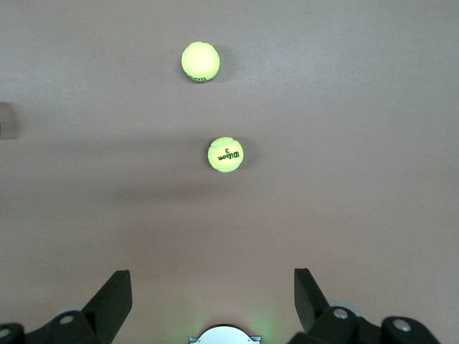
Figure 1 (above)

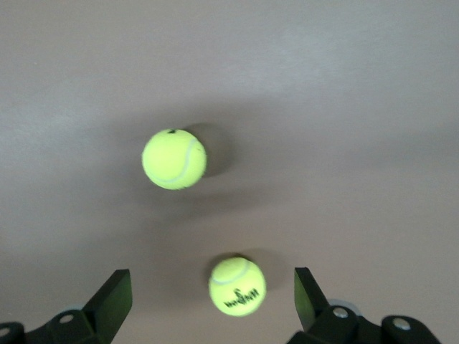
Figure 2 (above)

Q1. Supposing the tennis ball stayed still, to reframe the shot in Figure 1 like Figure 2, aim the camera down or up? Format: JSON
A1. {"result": "up"}

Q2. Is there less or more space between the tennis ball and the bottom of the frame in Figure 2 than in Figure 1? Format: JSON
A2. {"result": "less"}

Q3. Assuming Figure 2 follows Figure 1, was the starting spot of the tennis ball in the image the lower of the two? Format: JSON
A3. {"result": "no"}

